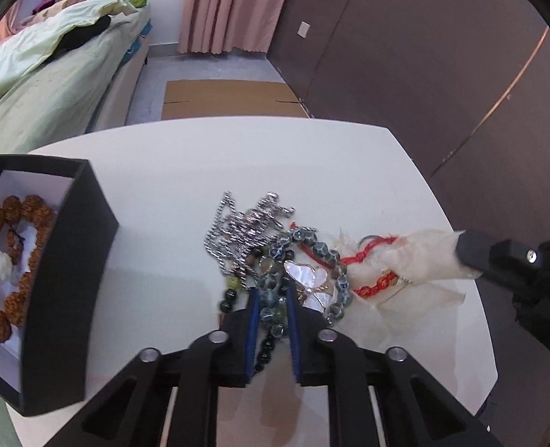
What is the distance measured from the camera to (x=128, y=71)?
58.7cm

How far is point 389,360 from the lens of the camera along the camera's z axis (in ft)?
0.194

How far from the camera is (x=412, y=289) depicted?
16.0 centimetres

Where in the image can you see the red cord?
[370, 246]

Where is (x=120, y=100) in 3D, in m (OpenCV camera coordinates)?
(-0.489, -0.400, 0.534)

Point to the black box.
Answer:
[66, 276]

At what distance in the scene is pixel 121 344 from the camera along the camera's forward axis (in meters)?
0.093

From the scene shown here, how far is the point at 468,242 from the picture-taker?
0.256 feet

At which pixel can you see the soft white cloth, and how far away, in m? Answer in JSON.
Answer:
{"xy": [423, 256], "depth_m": 0.096}

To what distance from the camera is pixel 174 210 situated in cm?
14.3

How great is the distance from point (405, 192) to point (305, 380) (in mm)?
220

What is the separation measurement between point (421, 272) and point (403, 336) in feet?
0.249

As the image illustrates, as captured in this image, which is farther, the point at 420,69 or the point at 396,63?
the point at 396,63

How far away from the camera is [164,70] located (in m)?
1.035

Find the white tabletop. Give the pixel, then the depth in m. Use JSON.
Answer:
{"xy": [348, 156], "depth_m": 0.220}

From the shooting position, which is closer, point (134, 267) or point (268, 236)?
point (134, 267)

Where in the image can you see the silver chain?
[243, 227]

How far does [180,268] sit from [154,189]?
62 mm

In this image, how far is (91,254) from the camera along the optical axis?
0.304 ft

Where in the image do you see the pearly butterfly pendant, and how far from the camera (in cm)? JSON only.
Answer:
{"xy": [310, 282], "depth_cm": 13.5}

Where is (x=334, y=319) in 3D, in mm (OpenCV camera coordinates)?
(36, 58, 128)

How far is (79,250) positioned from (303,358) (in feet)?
0.357

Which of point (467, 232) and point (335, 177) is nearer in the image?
point (467, 232)
